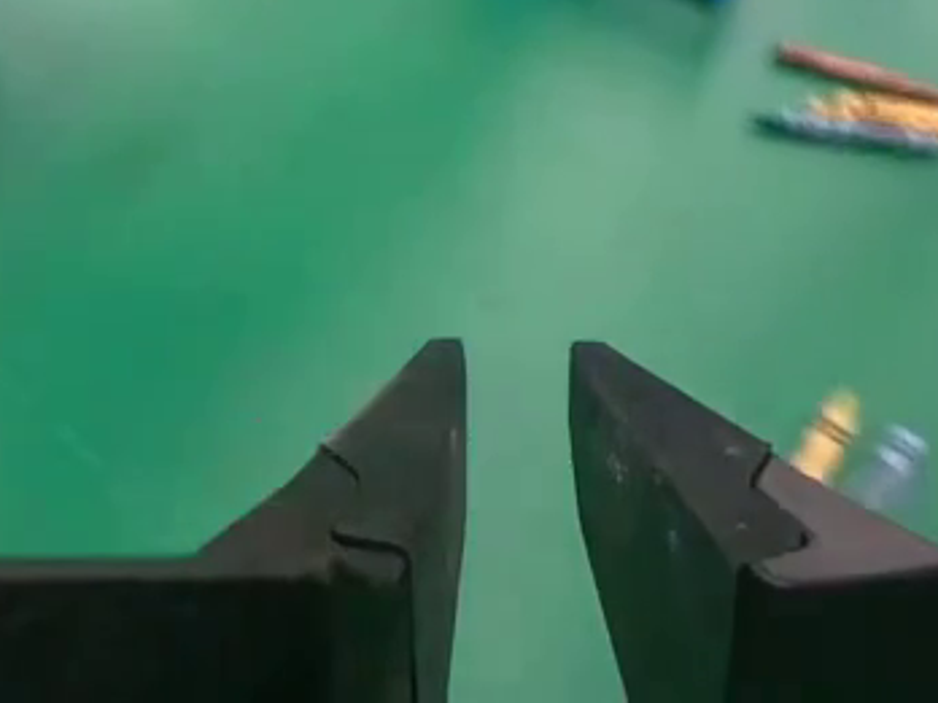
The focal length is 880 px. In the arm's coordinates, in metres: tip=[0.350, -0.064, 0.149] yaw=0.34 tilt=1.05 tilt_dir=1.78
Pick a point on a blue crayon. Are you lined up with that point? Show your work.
Blue crayon: at (796, 125)
Where the gripper would land if lowered straight down: (360, 661)
Offset right in the image ≈ 0.175 m
Offset up in the image ≈ 0.216 m
Image right, in the arm's axes = (cos(yaw), sin(yaw)) = (cos(0.34), sin(0.34)) = (0.943, 0.333)
Image up, in the arm's axes = (-sin(yaw), cos(yaw)) = (-0.333, 0.943)
Move = offset right × image right + offset up × image up = 0.175 × (0.943, 0.333) + 0.216 × (-0.333, 0.943) = (0.093, 0.262) m
Target = tip + move = (0.350, -0.064) + (0.093, 0.262) = (0.443, 0.198) m
Length of the move = √(0.093² + 0.262²) = 0.278 m
Lined up (within 0.02 m)? 0.278 ≥ 0.02, so no
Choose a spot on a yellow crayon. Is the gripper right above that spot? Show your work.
Yellow crayon: at (839, 408)
Where the gripper would land if lowered straight down: (360, 661)
Offset right in the image ≈ 0.155 m
Offset up in the image ≈ 0.081 m
Image right, in the arm's axes = (cos(yaw), sin(yaw)) = (cos(0.34), sin(0.34)) = (0.943, 0.333)
Image up, in the arm's axes = (-sin(yaw), cos(yaw)) = (-0.333, 0.943)
Move = offset right × image right + offset up × image up = 0.155 × (0.943, 0.333) + 0.081 × (-0.333, 0.943) = (0.119, 0.128) m
Target = tip + move = (0.350, -0.064) + (0.119, 0.128) = (0.469, 0.064) m
Length of the move = √(0.119² + 0.128²) = 0.175 m
Lined up (within 0.02 m)? 0.175 ≥ 0.02, so no
